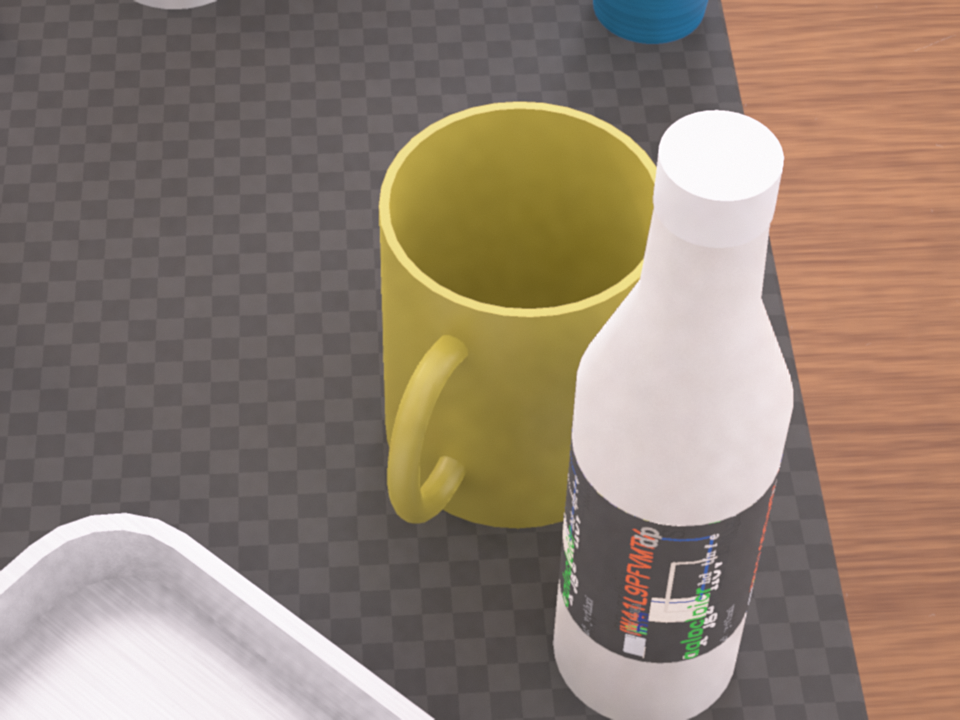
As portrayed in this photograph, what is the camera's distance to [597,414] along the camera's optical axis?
0.566 meters

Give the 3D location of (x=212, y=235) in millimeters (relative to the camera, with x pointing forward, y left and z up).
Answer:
(794, 102, 47)

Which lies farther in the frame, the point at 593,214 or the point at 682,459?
the point at 593,214

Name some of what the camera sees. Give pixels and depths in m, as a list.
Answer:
- mug [506, 245]: 0.732 m

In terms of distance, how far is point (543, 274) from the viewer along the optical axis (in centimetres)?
74.2

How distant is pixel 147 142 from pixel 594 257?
20.4 centimetres

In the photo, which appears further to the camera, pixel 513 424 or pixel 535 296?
pixel 535 296

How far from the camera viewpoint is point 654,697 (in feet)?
2.145

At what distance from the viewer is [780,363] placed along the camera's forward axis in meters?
0.565

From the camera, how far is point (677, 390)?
0.546 meters

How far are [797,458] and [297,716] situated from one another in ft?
0.654

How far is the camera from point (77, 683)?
0.671 metres

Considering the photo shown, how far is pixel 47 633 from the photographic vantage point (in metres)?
0.682

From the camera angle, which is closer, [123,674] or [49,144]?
[123,674]

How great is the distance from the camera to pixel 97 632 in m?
0.683

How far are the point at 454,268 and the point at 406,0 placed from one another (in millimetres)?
188

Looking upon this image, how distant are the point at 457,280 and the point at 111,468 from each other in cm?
13.7

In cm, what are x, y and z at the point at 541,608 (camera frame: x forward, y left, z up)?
(69.5, -2.0, -8.2)
